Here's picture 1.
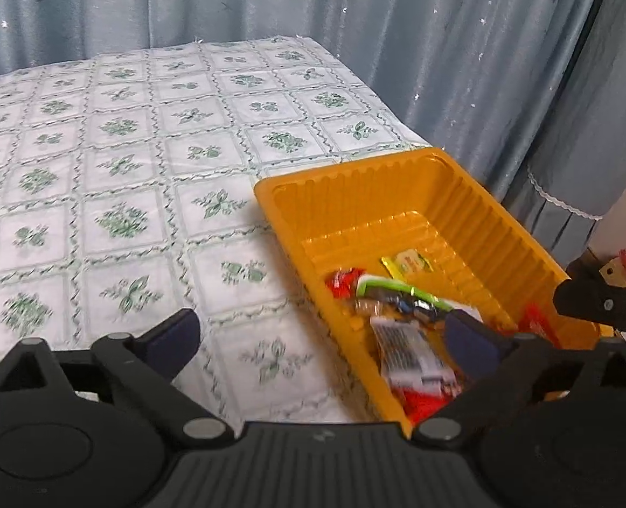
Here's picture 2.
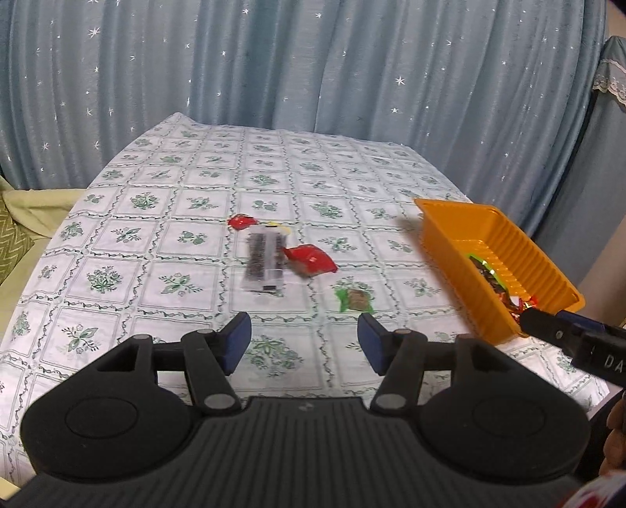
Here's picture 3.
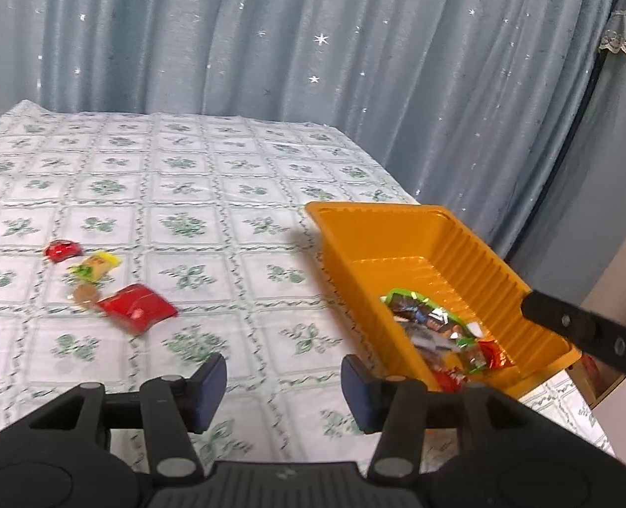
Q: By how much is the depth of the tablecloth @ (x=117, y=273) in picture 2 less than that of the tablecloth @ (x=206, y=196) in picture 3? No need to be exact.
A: 170mm
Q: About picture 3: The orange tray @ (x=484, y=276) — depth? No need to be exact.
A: about 405mm
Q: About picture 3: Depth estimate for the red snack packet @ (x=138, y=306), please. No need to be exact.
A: about 257mm
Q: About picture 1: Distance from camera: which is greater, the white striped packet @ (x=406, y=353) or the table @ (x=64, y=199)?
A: the table
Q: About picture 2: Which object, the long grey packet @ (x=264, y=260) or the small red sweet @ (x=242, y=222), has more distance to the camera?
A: the small red sweet
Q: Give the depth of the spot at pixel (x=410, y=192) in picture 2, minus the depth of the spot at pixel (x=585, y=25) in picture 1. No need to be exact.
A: -287mm
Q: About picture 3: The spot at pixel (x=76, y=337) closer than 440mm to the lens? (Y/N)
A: Y
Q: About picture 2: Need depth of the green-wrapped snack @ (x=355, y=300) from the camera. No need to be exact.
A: about 330mm
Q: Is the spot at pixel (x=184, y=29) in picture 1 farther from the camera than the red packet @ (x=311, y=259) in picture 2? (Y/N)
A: Y
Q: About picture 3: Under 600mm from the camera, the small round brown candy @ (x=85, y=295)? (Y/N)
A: Y
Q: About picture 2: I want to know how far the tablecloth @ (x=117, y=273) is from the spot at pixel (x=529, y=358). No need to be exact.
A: about 529mm
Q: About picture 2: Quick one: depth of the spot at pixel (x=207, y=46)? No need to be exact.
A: about 653mm
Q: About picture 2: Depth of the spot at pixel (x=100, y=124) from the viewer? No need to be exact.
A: about 697mm
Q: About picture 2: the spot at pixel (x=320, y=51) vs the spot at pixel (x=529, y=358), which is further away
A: the spot at pixel (x=320, y=51)
